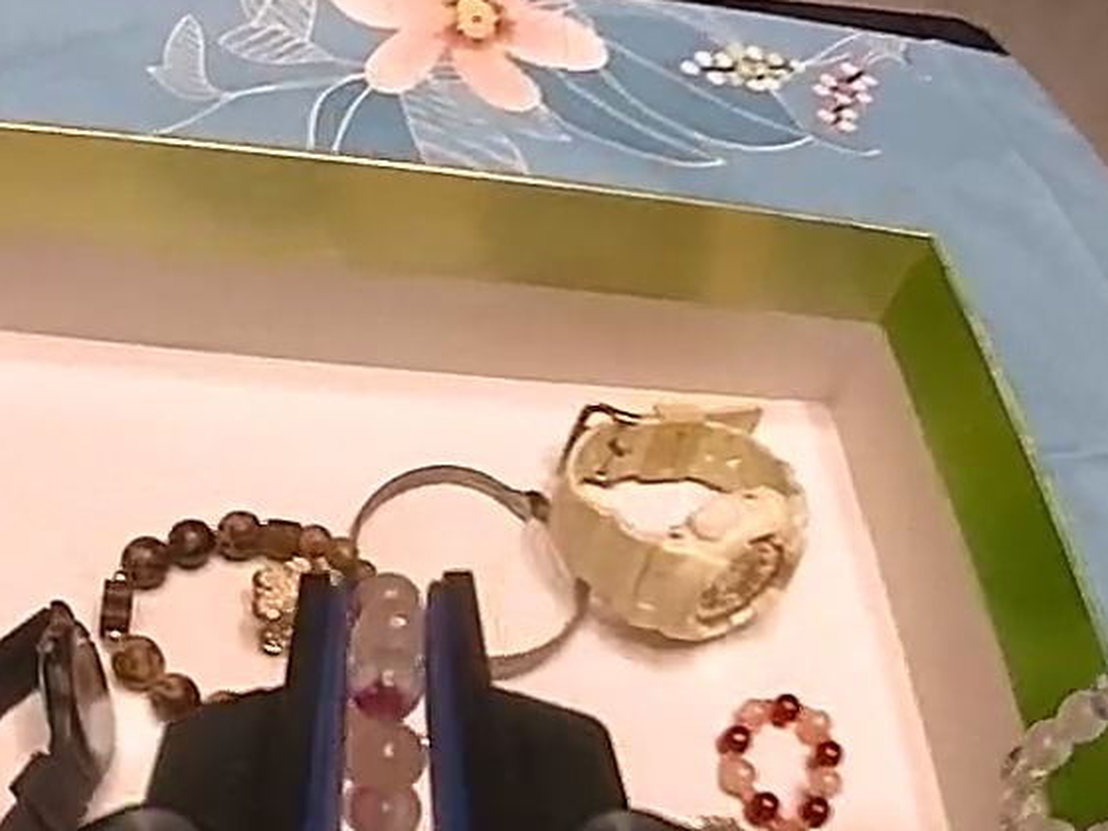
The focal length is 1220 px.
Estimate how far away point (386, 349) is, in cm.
32.8
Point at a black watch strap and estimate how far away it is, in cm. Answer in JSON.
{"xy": [54, 788], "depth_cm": 21.5}
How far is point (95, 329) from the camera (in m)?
0.318
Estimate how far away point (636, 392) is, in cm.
34.3
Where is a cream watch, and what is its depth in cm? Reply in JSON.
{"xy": [691, 582], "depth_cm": 26.7}
